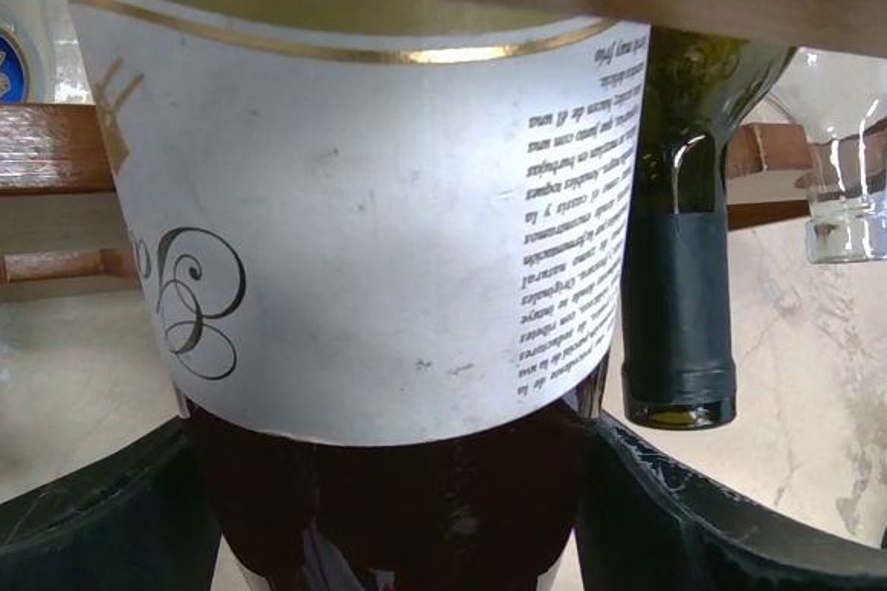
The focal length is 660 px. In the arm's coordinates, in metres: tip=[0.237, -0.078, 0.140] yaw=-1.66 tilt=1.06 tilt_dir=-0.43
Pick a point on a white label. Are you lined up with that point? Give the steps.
White label: at (374, 203)
Going straight down, the gripper lands at: (247, 407)
Gap right in the image ≈ -0.041 m (measured in the arm's xy plane; from this camera angle, the point appears right of the landing spot)
Gap up in the image ≈ 0.025 m
Image right, in the arm's axes = (cos(yaw), sin(yaw)) = (cos(-1.66), sin(-1.66)) = (-0.089, -0.996)
Image up, in the arm's axes = (-sin(yaw), cos(yaw)) = (0.996, -0.089)
Move = gap right × image right + gap up × image up = -0.041 × (-0.089, -0.996) + 0.025 × (0.996, -0.089) = (0.029, 0.039) m
Target = tip + move = (0.237, -0.078) + (0.029, 0.039) = (0.266, -0.039) m
Length of the move = √(0.029² + 0.039²) = 0.049 m
Lined up (within 0.02 m)? 0.049 ≥ 0.02, so no
